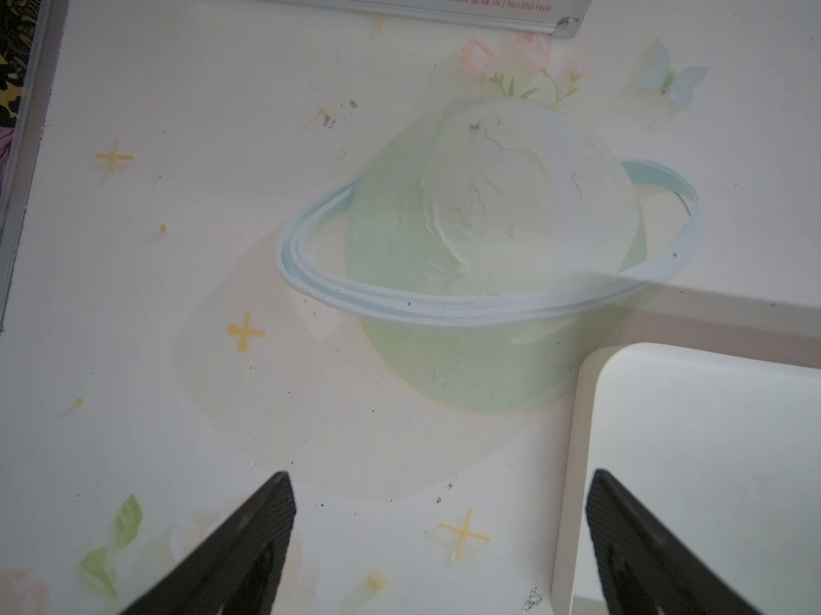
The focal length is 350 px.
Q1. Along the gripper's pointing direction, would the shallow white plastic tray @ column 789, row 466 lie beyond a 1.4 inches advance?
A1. Yes

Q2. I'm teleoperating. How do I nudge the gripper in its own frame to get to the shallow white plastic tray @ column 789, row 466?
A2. 8.5 inches right, 3.9 inches down and 3.4 inches forward

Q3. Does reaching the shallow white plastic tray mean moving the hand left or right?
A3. Right

